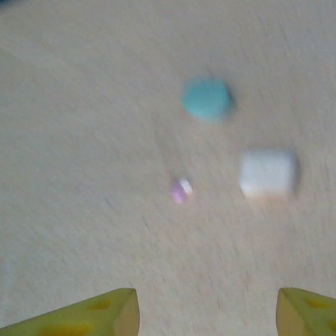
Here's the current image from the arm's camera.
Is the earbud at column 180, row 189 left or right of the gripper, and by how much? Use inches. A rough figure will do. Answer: Close to 1 inch left.
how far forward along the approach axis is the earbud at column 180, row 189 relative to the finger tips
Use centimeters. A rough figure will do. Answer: I'd say 27 centimeters.
